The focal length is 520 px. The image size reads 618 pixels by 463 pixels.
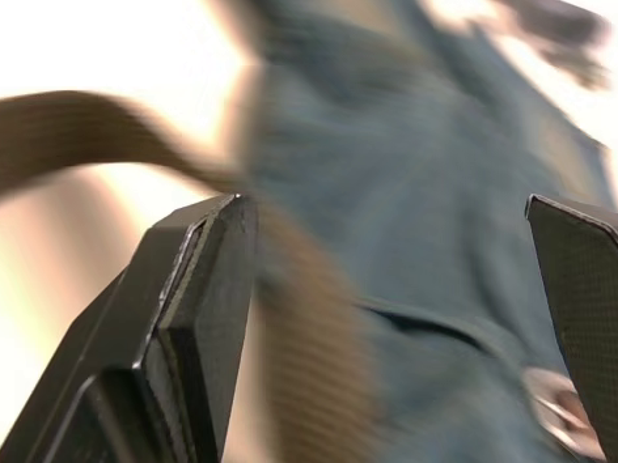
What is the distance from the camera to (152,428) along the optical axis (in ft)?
0.209

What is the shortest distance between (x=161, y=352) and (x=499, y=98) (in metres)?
0.403

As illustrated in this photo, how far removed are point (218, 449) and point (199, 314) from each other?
2.2 cm

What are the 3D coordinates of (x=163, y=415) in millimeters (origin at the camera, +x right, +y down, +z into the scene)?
(-17, 22, 63)

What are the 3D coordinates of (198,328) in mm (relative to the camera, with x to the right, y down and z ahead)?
(-13, 12, 65)

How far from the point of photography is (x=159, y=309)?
0.063 m

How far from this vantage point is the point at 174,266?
2.68 inches

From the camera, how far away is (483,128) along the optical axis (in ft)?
1.142

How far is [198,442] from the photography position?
0.072 m

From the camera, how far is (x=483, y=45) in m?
0.453

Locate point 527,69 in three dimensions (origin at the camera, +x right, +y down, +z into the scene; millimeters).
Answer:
(214, -159, 485)

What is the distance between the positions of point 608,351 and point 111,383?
0.066 m

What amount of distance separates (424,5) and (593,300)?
41.4 centimetres

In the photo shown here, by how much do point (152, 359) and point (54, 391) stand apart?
1.0 centimetres

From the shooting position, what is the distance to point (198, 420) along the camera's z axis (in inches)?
2.78

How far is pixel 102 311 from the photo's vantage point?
6.4 cm

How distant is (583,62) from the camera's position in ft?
2.044
